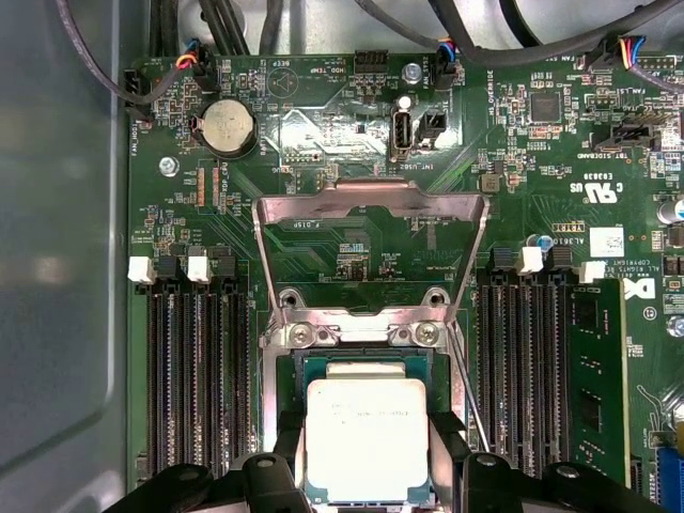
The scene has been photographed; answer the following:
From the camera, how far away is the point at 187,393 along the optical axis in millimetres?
158

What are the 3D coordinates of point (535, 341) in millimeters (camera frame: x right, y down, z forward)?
(72, 30, 157)

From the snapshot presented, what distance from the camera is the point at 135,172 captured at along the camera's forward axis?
0.534 feet

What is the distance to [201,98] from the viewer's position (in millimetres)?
164

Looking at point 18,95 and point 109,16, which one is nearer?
point 18,95

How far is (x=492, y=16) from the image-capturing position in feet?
0.583

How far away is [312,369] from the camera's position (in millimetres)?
154

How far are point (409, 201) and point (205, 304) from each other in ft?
0.278

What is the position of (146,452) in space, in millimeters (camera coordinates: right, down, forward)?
(-73, 72, 158)

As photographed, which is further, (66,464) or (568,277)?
(568,277)

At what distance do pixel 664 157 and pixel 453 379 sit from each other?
0.391 feet

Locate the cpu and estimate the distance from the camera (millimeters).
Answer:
(366, 438), 146 millimeters

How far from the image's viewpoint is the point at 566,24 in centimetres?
17.8

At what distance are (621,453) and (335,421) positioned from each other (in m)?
0.090

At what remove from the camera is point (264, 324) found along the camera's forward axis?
0.160 meters

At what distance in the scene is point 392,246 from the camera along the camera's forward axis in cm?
16.2

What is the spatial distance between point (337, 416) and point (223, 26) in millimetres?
162

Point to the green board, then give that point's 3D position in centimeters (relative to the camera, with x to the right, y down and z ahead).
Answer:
(230, 214), at (-4.3, -1.8, 16.3)
